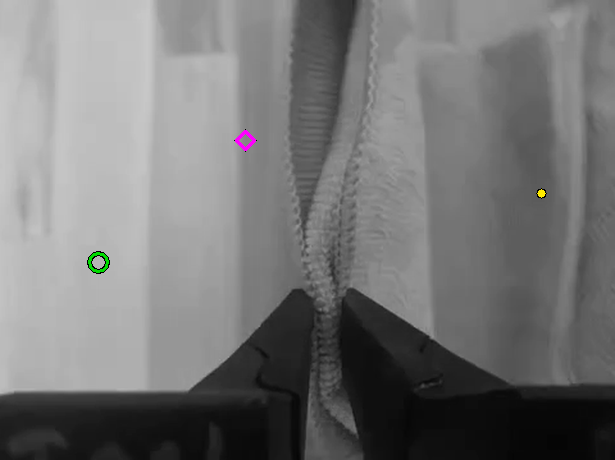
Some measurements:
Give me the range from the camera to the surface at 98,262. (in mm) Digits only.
170
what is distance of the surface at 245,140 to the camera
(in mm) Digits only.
177
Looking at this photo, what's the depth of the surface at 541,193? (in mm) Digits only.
138
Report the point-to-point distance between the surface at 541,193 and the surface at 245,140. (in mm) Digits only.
112
